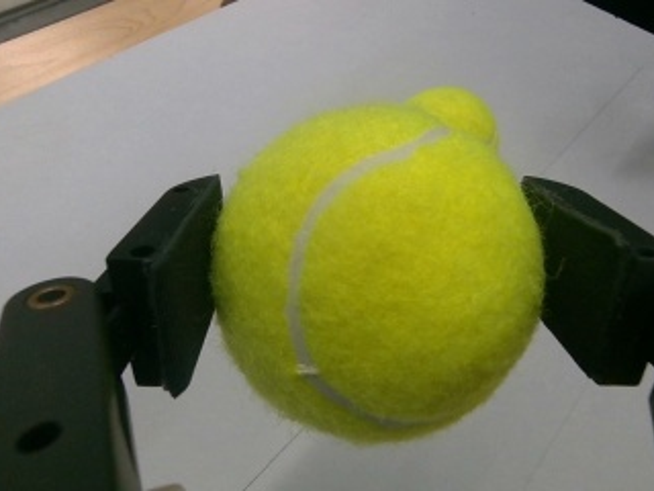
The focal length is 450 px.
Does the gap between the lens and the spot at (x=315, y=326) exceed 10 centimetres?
No.

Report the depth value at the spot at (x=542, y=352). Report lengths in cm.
Approx. 23.6 centimetres.

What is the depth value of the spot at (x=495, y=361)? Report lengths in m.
Approx. 0.081 metres.

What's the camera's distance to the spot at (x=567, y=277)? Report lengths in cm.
Approx. 9.2 centimetres.

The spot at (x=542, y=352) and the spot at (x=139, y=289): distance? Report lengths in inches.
Approx. 8.8 inches.

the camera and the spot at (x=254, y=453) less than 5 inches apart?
No.

